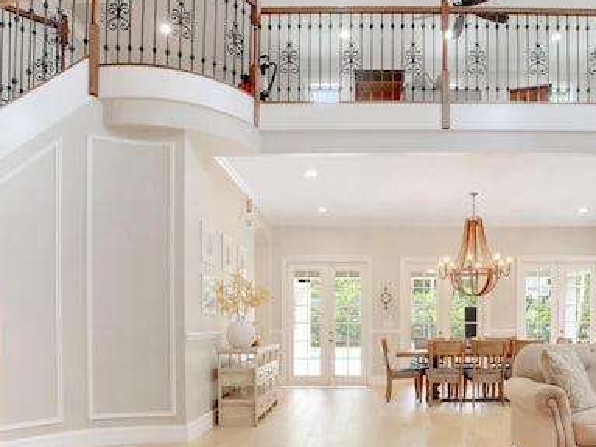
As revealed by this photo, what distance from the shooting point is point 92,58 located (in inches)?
233

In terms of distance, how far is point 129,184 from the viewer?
6.13 m

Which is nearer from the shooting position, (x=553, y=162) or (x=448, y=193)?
(x=553, y=162)

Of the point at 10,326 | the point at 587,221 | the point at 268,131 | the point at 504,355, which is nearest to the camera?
the point at 10,326

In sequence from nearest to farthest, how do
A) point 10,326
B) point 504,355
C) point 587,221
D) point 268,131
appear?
point 10,326 → point 268,131 → point 504,355 → point 587,221

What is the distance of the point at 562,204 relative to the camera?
9813 millimetres

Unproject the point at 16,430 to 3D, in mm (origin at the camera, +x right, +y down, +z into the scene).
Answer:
(-2222, 1643, 5445)

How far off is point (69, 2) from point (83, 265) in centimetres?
482

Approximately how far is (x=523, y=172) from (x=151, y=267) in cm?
439

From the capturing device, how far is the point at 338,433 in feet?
21.6

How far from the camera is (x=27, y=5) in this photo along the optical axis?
27.8 ft

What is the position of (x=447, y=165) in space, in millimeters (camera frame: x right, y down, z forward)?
(1691, -652, 7228)

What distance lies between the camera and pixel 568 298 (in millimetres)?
11638

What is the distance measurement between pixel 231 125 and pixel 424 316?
6758 millimetres

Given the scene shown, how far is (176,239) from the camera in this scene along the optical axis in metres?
6.18

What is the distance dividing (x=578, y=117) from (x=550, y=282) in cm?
605

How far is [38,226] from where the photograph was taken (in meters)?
5.64

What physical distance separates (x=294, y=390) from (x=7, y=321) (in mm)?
6172

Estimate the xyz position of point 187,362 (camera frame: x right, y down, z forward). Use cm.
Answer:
(-100, 127, 612)

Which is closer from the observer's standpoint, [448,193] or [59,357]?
[59,357]

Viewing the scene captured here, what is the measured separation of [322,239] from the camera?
11.9 meters

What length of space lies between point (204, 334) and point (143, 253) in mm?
1071

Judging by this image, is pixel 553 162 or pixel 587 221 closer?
pixel 553 162
